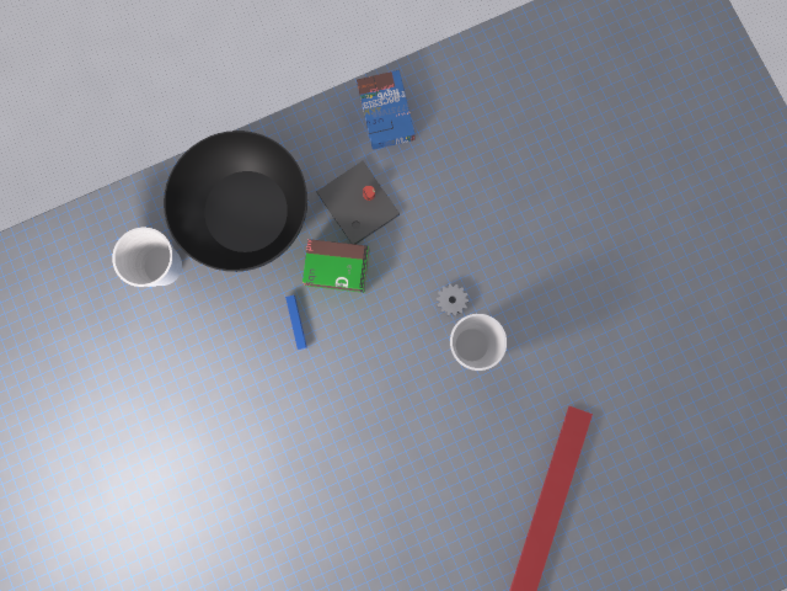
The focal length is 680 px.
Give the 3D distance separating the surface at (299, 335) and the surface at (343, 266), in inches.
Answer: 4.4
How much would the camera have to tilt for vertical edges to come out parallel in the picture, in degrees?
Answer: 83
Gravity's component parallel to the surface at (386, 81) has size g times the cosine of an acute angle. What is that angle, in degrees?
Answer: 90
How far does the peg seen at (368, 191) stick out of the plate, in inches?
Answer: 0.6
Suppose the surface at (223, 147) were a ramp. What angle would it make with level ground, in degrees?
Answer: 64
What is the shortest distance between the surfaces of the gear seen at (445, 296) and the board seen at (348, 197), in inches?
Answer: 4.7
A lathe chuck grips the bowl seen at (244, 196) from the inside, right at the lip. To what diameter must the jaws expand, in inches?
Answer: 7.3
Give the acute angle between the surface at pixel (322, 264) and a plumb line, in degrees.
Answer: 90
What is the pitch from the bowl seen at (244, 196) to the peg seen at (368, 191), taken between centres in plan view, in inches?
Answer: 6.9
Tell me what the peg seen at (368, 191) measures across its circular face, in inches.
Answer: 0.7
